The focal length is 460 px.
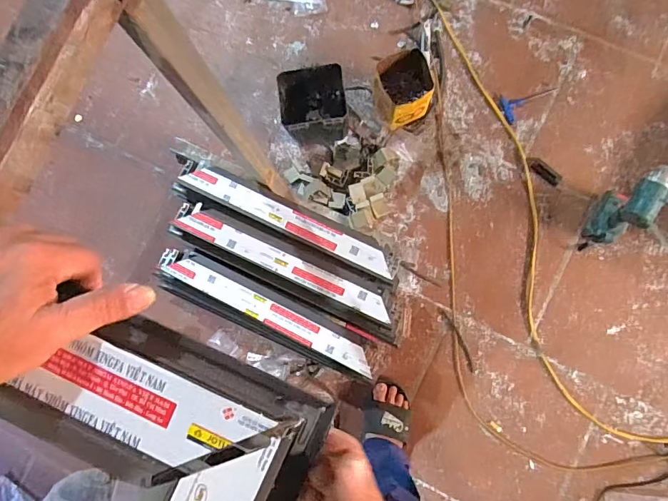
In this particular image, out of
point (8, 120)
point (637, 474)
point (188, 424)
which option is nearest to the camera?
point (188, 424)

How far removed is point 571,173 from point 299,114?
70.8 centimetres

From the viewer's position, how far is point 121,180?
1298 mm

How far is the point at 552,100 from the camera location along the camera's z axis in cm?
117.2

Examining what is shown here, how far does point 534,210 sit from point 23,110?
42.33 inches

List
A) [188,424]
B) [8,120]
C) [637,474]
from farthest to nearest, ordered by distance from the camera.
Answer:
[637,474] > [8,120] > [188,424]

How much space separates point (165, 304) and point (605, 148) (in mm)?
1191

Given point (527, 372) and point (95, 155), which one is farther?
point (95, 155)

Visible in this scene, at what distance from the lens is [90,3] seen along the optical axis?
393 millimetres

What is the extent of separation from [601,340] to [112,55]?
1.47 metres

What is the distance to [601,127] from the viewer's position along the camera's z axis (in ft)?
3.81

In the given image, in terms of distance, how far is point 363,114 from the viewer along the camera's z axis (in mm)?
1220

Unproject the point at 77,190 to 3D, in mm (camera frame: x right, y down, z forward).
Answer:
(-734, -170, 1310)

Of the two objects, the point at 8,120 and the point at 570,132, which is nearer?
the point at 8,120

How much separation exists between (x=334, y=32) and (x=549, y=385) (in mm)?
1064

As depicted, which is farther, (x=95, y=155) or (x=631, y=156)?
(x=95, y=155)

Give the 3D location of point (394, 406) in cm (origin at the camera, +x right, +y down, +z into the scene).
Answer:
(14.4, 37.2, 109.4)

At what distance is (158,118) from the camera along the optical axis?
50.16 inches

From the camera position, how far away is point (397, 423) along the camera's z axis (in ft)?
3.50

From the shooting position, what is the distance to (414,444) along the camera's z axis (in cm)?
111.0

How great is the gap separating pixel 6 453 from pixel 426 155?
1.33 meters

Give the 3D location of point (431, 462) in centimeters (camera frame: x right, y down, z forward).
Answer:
(23.5, 51.2, 110.4)

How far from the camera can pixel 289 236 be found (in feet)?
3.24
